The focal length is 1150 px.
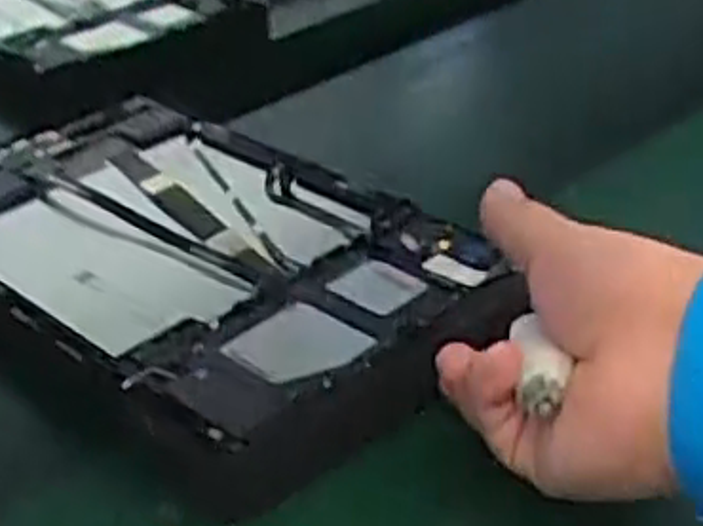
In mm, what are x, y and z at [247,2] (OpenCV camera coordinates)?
(-63, -157, 703)

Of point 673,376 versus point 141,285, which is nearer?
point 673,376

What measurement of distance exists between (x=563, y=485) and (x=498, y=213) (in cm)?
9.3

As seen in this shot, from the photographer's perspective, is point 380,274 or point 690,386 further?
point 380,274

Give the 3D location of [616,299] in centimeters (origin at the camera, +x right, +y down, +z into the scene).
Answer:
(7.1, 1.0, 31.4)

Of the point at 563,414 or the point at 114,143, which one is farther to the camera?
the point at 114,143

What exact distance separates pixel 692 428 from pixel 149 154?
12.02 inches

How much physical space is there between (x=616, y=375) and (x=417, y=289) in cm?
12.3

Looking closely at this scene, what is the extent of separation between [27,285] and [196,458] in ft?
0.40

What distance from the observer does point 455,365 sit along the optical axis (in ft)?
1.15

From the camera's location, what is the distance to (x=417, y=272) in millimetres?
431

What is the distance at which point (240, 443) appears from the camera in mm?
352

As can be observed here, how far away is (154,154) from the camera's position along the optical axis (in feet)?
1.72

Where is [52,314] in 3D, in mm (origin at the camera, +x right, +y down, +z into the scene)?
(-109, 19, 417)

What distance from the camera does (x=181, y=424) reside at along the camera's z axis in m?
0.36

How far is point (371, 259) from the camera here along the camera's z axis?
44.1cm

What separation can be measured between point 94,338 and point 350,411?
10.1 centimetres

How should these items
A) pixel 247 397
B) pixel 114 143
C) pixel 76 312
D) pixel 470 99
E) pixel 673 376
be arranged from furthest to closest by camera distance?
1. pixel 470 99
2. pixel 114 143
3. pixel 76 312
4. pixel 247 397
5. pixel 673 376

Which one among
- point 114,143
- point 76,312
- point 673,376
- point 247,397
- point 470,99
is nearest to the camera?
point 673,376

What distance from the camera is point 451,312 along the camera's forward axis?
402mm

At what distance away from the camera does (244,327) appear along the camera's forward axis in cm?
40.3

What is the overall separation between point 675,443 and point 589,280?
0.174 feet

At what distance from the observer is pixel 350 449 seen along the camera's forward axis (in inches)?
13.92
